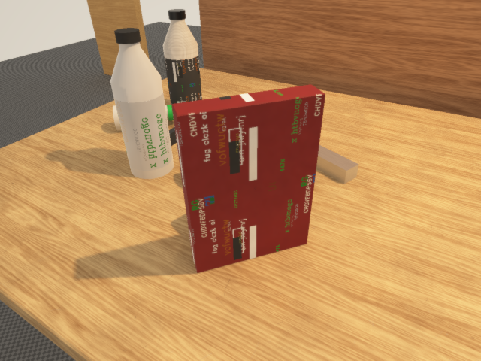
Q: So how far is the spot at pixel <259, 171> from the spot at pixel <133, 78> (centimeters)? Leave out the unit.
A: 22.7
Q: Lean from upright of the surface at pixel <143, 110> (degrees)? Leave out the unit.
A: 0
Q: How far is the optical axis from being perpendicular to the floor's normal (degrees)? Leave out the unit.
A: 34
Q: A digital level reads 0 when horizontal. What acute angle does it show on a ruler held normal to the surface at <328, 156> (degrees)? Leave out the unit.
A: 89
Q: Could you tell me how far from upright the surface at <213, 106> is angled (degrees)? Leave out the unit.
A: 88
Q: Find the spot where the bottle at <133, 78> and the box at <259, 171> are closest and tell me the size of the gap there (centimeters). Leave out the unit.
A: 17.4
